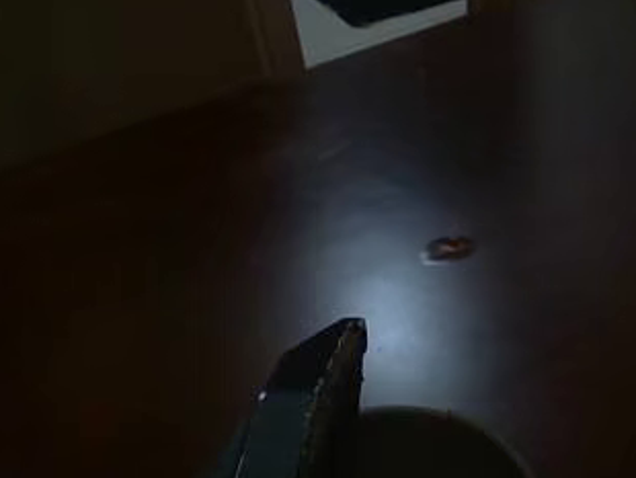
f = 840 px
[request] Camera-to-pixel 499,376 range?
1. 19.7 cm
2. 64.6 cm
3. 35.7 cm
[reply] 3
[request] Please verify whether the lens is less than 93 cm from pixel 532,304.
1. No
2. Yes
[reply] 2
[request] Quick one: depth of pixel 425,109?
1. 93.0 cm
2. 20.8 cm
3. 56.5 cm
4. 34.3 cm
[reply] 3
[request] Determine the distance from pixel 226,224 to pixel 325,195.
1. 5.9 cm
2. 3.9 cm
[reply] 1
[request] Along the viewing direction, how far away is pixel 347,179?
1. 51.2 cm
2. 25.4 cm
[reply] 1
[request] distance from pixel 347,179 to pixel 616,85?
1. 33.3 cm
2. 12.4 cm
3. 20.3 cm
4. 54.6 cm
[reply] 3
[request] Estimate the camera's range to pixel 616,85.
1. 30.6 cm
2. 98.9 cm
3. 55.0 cm
4. 177.8 cm
[reply] 3
[request] How far are pixel 425,109 and pixel 532,304 from each other?
1. 21.5 cm
2. 35.3 cm
[reply] 1
